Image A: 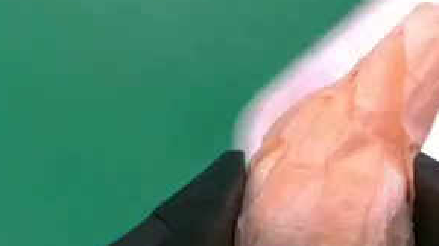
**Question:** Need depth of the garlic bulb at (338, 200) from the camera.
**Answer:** 8.4 centimetres

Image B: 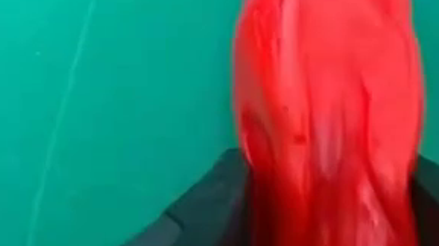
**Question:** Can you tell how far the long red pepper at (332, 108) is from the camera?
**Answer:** 8.7 centimetres

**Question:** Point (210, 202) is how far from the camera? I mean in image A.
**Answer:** 8.0 centimetres

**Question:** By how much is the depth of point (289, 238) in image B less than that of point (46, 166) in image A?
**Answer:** 19.3 centimetres

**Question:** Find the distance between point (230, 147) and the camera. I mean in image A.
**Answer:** 26.7 centimetres

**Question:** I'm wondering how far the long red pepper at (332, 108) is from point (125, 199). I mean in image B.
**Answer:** 5.1 centimetres

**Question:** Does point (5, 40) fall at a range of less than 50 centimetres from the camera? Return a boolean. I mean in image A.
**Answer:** true

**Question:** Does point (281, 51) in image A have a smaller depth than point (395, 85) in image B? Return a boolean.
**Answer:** false

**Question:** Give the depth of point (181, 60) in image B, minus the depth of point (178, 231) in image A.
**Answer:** 5.0 centimetres

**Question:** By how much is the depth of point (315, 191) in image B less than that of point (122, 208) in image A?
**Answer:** 19.2 centimetres

